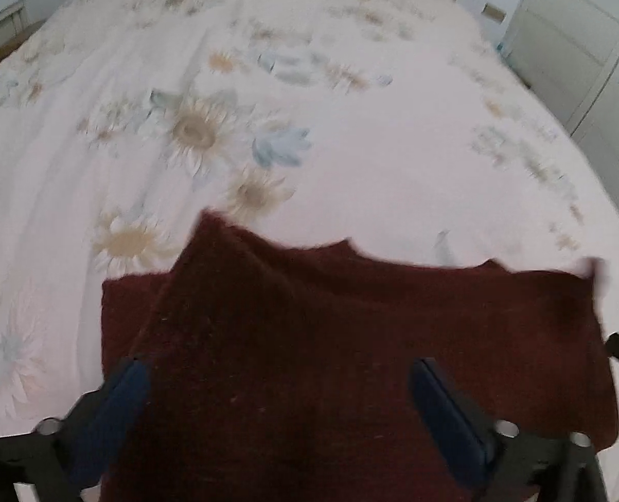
Is point (195,22) further back in the scene than point (316,207)? Answer yes or no.

Yes

Is point (295,210) less than 40 centimeters out from the lens? Answer yes or no.

Yes

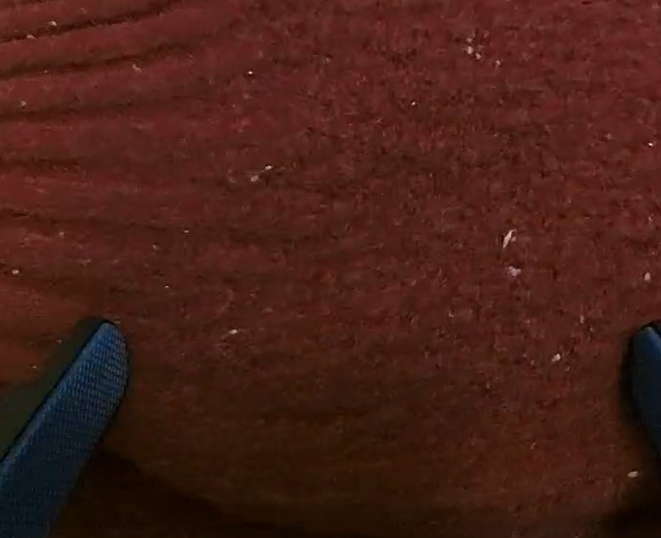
Is point (529,96) less than 7.3 centimeters out from the lens? Answer yes or no.

No

